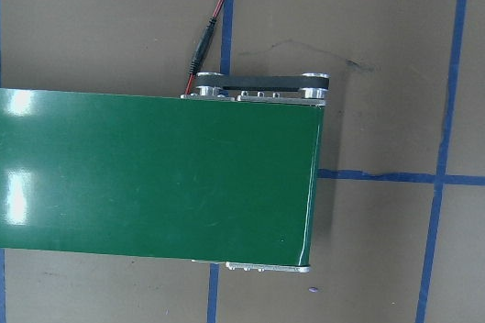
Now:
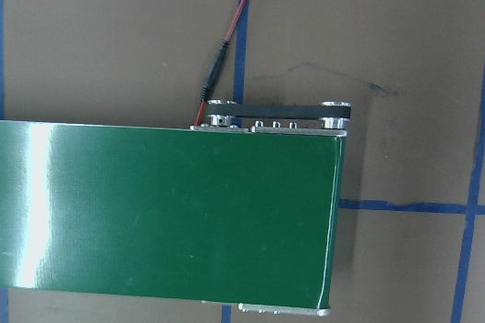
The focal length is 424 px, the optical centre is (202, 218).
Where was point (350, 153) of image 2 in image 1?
[329, 125]
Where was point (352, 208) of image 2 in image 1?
[331, 178]
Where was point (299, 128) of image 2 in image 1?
[281, 97]
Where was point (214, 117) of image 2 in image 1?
[203, 89]
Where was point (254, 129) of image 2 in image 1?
[240, 98]
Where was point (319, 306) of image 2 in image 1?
[300, 264]
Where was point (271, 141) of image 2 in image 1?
[256, 110]
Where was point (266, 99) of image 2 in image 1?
[251, 73]
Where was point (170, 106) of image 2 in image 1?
[160, 79]
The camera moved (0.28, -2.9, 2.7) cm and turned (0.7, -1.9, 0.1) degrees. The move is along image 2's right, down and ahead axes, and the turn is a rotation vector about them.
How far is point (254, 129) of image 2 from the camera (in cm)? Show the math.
In image 1: (240, 98)
Lens distortion: small
Corrected for the turn = (240, 98) rotated by (-0.7, 1.9, -0.1) degrees = (254, 103)
Shift in y = 103 - 129 = -26 px
Pixels from centre = 103 - 218 = -115 px
Depth = (focal length * move down - pixels from centre * move ahead) / shift = (424 * (-2.9) - (-115) * 2.7) / (-26) = (-1229.6 - (-310.5)) / (-26) = -919.1 / (-26) = 35.4 cm
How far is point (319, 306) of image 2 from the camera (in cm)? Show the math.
In image 1: (300, 264)
Lens distortion: small
Corrected for the turn = (300, 264) rotated by (-0.7, 1.9, -0.1) degrees = (315, 269)
Shift in y = 269 - 306 = -37 px
Pixels from centre = 269 - 218 = 51 px
Depth = (focal length * move down - pixels from centre * move ahead) / shift = (424 * (-2.9) - 51 * 2.7) / (-37) = (-1229.6 - 137.7) / (-37) = -1367.3 / (-37) = 37.0 cm
